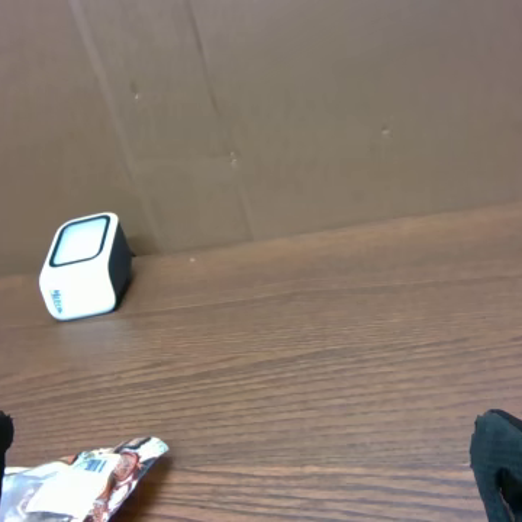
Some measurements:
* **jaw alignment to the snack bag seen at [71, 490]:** left by 9.2 cm / down by 13.8 cm
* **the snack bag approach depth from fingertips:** 9.7 cm
